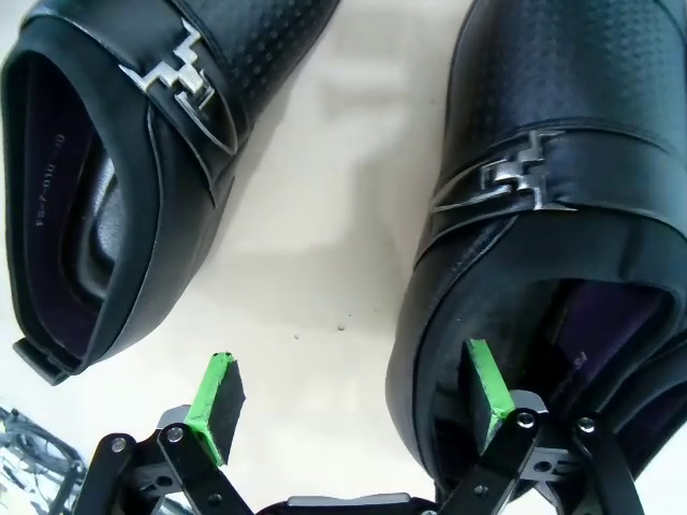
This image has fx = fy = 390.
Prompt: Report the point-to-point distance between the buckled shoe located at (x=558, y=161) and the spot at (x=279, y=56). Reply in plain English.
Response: 95 mm or so.

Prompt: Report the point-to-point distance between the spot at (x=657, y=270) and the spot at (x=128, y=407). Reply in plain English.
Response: 333 mm or so.

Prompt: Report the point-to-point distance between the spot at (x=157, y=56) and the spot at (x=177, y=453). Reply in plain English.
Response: 101 mm or so.

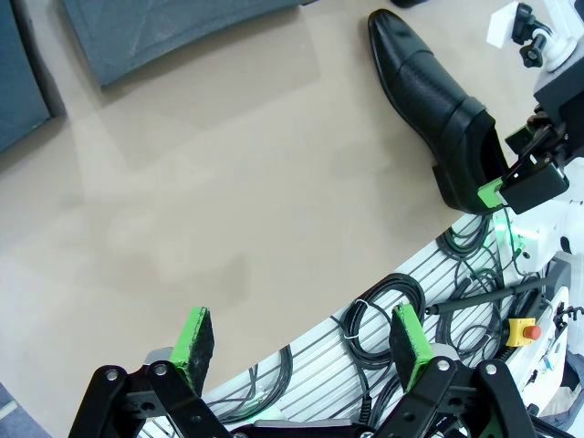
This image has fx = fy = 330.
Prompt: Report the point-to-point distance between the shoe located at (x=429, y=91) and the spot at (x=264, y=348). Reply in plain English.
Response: 327 mm or so.

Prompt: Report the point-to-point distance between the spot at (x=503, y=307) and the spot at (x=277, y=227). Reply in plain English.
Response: 708 mm or so.

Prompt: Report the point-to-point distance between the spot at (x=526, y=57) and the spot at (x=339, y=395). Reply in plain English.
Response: 595 mm or so.

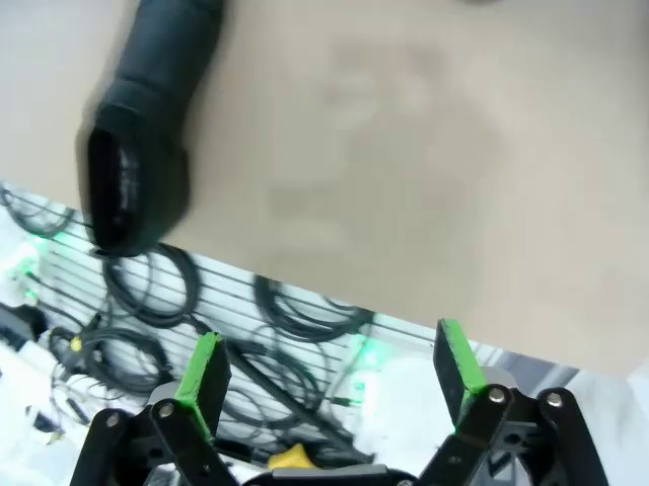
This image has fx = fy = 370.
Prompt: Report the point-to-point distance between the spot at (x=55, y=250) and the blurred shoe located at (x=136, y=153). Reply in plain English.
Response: 528 mm or so.

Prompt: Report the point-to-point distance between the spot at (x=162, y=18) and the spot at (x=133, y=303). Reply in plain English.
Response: 491 mm or so.

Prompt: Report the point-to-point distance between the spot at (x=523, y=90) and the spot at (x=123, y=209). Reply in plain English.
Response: 314 mm or so.

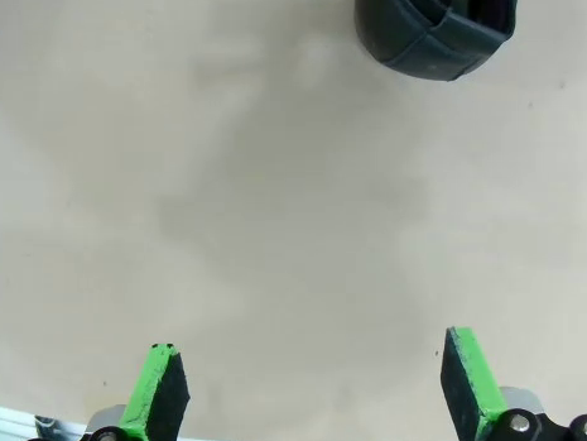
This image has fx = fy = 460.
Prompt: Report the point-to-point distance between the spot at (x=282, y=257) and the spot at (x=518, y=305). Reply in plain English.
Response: 171 mm or so.

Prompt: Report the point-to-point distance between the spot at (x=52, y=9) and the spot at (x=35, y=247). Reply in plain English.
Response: 155 mm or so.

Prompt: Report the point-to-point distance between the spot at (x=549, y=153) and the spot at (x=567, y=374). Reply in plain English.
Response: 193 mm or so.

